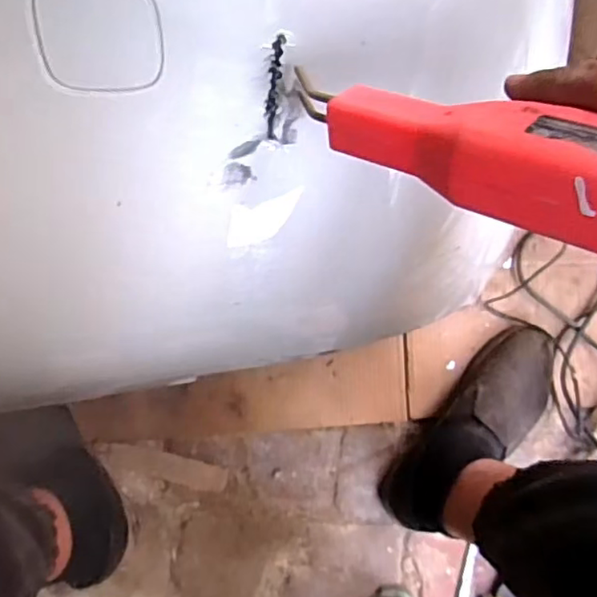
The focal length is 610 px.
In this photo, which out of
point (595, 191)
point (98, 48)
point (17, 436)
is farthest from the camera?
point (17, 436)

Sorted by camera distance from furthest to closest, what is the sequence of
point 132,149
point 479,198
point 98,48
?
point 132,149 > point 98,48 > point 479,198

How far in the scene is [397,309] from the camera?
0.531 metres

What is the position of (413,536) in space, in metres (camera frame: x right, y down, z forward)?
(0.140, 0.288, 0.759)

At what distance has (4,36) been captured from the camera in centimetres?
31.5

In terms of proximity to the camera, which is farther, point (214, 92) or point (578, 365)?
point (578, 365)

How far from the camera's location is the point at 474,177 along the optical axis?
0.259 meters

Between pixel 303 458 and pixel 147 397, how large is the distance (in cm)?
19.6

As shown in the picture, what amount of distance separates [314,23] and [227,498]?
57.0cm

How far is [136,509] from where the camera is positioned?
73.2 centimetres

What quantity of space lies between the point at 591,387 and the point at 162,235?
0.606 m

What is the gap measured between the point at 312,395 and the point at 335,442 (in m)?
0.065

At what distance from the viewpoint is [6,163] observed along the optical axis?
362mm

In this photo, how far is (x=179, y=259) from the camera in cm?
40.8

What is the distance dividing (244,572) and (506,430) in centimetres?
35.1

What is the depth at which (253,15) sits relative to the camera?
33.0 cm

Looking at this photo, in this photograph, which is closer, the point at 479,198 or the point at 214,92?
the point at 479,198

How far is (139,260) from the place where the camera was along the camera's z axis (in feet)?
1.328

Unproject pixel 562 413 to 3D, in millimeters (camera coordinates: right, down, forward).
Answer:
(330, 143, 755)

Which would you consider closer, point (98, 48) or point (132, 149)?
point (98, 48)

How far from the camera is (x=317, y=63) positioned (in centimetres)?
36.0

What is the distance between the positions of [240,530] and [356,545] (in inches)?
5.58

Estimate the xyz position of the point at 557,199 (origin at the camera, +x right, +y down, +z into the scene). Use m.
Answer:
(0.104, -0.040, 0.237)
